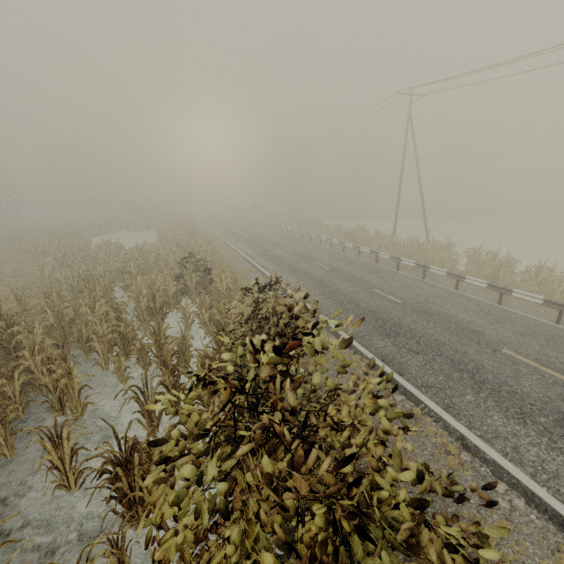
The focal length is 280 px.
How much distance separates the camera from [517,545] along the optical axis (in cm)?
404

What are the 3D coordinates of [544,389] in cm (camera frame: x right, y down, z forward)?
(621, 256, 668)

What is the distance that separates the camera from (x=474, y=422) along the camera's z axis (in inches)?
233

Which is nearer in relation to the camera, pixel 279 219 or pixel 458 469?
pixel 458 469

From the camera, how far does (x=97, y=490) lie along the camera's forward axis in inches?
207

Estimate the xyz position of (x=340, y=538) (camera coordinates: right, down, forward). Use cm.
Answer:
(50, 218, 241)

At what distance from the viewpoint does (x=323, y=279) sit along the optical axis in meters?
15.2

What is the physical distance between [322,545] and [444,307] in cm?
1124

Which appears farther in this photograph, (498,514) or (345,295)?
(345,295)

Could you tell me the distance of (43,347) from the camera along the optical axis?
759 cm

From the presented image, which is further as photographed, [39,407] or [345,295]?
[345,295]

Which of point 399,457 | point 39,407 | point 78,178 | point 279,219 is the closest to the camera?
point 399,457

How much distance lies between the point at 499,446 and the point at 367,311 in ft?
20.3

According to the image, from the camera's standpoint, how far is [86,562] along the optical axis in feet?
10.7

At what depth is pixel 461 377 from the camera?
723 centimetres

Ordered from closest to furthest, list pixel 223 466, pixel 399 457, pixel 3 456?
pixel 223 466
pixel 399 457
pixel 3 456

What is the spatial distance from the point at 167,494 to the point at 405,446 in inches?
108

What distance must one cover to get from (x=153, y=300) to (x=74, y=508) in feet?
22.6

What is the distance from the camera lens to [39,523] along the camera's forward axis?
473 cm
